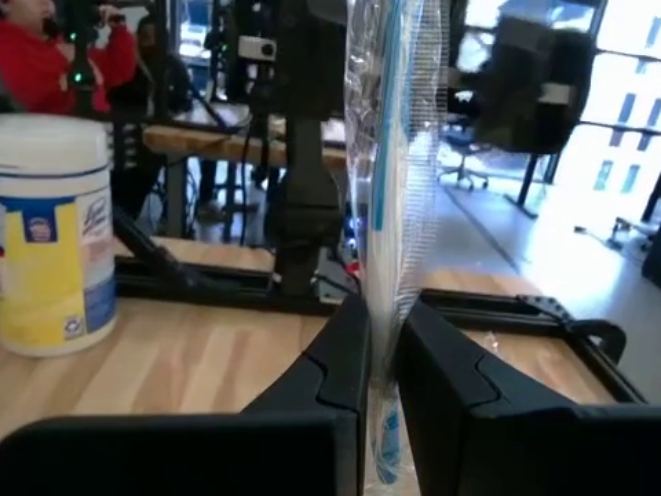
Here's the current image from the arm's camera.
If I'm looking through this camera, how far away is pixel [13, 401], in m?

about 0.38 m

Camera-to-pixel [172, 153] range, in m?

about 1.48 m

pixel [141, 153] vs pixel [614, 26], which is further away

pixel [614, 26]

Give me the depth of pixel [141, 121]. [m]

about 1.51 m

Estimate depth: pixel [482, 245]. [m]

about 3.06 m

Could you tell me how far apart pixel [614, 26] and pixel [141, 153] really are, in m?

about 4.61 m

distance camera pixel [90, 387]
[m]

about 0.40 m

